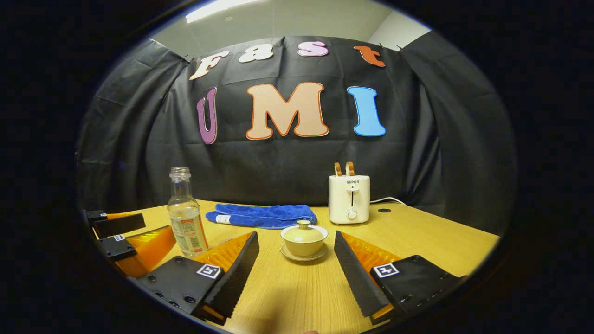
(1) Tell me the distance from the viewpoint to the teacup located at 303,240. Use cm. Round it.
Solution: Its depth is about 24 cm.
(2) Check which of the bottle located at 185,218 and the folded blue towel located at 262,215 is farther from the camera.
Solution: The folded blue towel, I'd say.
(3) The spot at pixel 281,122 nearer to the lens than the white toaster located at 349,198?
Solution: no
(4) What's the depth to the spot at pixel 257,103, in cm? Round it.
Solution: Estimated at 62 cm.
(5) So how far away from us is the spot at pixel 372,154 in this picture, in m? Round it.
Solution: Maybe 0.63 m.
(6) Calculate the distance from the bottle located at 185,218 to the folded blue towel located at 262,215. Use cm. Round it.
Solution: That's roughly 32 cm.
